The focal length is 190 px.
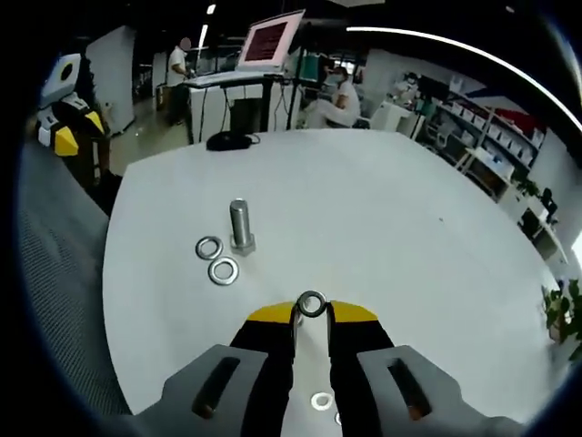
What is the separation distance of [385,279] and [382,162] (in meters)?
0.39

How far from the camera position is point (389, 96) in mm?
4032

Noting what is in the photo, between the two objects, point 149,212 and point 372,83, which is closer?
point 149,212

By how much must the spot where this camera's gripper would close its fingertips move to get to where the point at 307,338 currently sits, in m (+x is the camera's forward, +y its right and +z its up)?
(0.033, -0.008, -0.062)

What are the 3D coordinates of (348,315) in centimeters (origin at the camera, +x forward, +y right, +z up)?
(8.7, 2.3, -5.0)

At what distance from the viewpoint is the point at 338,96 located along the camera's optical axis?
1870mm

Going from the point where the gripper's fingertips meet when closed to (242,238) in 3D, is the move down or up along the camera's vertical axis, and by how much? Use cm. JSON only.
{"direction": "up", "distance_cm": 3.1}

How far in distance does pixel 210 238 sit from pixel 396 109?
12.659 ft

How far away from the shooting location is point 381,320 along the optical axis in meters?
0.18

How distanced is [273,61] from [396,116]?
136.82 inches

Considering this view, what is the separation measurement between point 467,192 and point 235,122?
2118 mm

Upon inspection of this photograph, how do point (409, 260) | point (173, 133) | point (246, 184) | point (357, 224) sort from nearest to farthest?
point (409, 260), point (357, 224), point (246, 184), point (173, 133)

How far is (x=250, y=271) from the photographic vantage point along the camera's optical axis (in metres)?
0.21

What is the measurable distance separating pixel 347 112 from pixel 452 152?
387.6cm

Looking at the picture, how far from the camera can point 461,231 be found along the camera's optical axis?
336 mm

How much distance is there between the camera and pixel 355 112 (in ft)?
6.37

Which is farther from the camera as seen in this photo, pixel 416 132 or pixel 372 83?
pixel 372 83

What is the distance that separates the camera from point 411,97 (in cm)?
362.4

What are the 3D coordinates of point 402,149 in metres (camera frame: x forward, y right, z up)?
(0.670, 0.396, 0.272)

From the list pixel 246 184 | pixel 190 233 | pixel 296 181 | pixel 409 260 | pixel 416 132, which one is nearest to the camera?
pixel 190 233

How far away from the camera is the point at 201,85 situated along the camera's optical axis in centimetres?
34.1

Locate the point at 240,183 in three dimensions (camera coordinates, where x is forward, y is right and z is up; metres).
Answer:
(0.324, -0.112, 0.060)

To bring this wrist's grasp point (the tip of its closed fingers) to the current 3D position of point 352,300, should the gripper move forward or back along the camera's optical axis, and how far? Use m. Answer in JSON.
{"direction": "forward", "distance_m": 0.070}

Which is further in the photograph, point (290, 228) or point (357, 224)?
point (357, 224)

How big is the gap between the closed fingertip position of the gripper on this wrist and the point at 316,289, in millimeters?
79

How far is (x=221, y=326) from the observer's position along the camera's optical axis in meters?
0.15

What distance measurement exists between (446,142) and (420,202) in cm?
529.1
